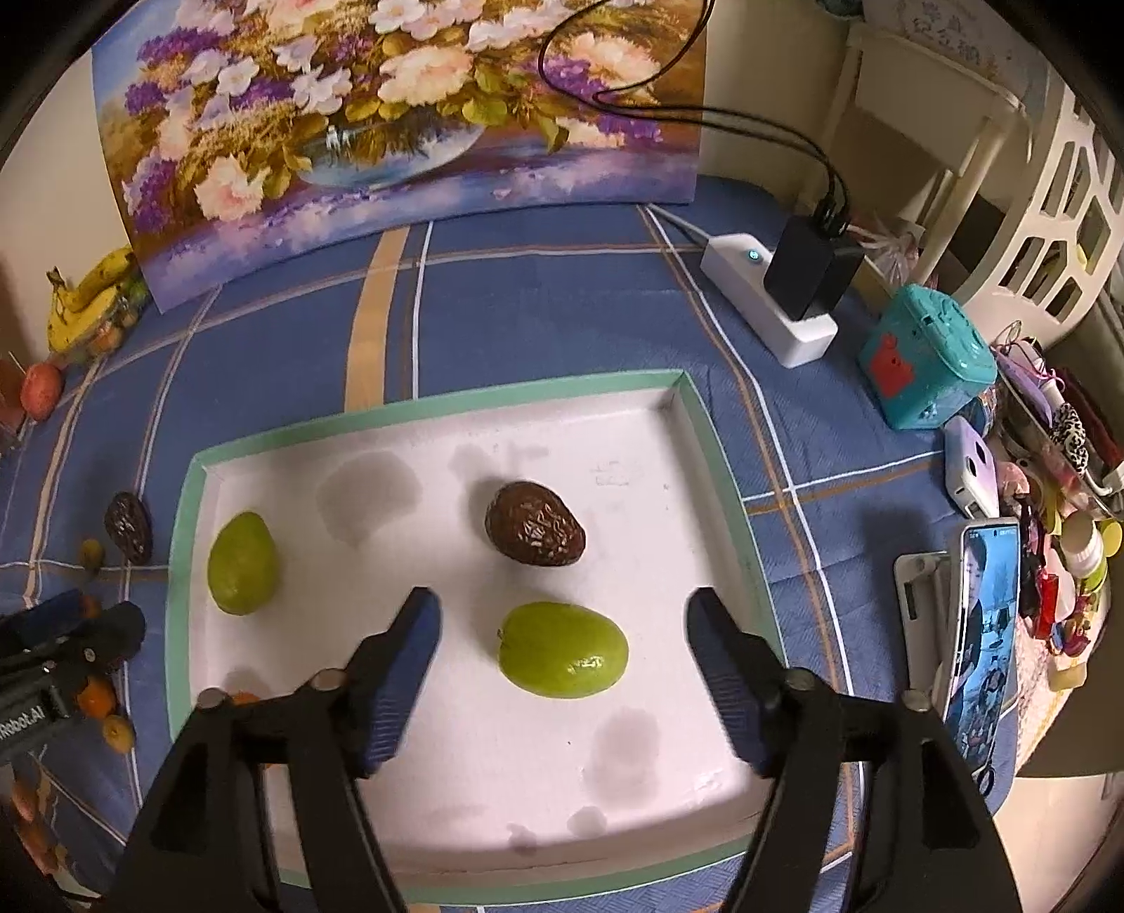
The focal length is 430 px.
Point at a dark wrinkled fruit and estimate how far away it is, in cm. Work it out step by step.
Location: (528, 521)
Endpoints: (491, 504), (583, 550)
Size in pixels = √((583 - 491)² + (550 - 504)²) = 103 px
Real size ≈ 4.5 cm
Distance from the camera = focal length · real size / size in pixels = 430 · 4.5 / 103 = 18.8 cm
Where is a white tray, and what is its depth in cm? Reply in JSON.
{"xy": [509, 793], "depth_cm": 15.3}
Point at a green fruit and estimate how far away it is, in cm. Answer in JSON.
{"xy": [556, 648], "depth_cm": 15.0}
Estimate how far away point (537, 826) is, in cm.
14.6
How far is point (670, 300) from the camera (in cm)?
28.3
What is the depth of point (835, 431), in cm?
23.6
